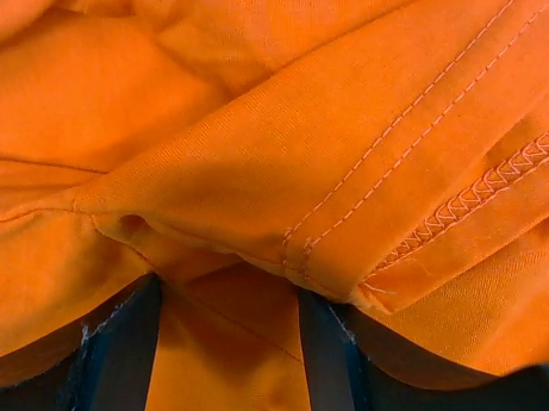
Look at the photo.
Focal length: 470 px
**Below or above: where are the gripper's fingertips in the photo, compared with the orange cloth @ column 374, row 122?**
below

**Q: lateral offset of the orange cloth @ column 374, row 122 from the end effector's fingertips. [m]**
0.036 m right

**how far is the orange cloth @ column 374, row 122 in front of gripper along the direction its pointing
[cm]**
1.0 cm

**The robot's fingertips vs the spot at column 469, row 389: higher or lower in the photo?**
higher

